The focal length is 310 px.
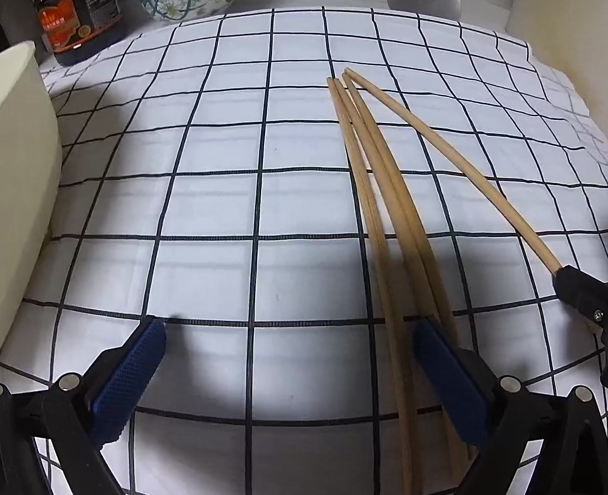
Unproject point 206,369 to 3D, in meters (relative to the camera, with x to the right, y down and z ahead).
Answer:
(-0.037, 0.048, 0.107)

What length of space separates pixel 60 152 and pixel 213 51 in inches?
5.82

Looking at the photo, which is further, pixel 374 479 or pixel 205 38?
pixel 205 38

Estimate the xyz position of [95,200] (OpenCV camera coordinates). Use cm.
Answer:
(-11.7, -2.5, 14.1)

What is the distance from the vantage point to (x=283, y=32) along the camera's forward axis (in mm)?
215

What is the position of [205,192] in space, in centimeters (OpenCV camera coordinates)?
(-4.9, -2.7, 14.6)

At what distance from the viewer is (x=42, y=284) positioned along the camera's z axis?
0.380ft

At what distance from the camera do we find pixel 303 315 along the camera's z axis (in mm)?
120

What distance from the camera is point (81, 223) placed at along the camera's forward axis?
0.13 meters

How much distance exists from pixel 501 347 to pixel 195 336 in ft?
0.44

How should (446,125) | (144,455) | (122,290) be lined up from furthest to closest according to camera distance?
(446,125), (122,290), (144,455)

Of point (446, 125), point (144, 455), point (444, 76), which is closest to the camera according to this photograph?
point (144, 455)

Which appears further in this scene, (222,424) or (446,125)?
(446,125)

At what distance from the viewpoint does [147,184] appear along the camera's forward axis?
0.15m

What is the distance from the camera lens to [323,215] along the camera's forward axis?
0.14 meters

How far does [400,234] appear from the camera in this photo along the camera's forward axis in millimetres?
136

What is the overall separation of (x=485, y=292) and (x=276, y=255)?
0.10m

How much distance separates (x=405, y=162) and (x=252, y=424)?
0.15 m

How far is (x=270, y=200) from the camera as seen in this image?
14.5 centimetres

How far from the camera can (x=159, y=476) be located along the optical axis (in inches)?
3.30

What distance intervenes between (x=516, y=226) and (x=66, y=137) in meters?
0.31

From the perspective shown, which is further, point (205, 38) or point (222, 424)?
point (205, 38)

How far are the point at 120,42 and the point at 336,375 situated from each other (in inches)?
13.69
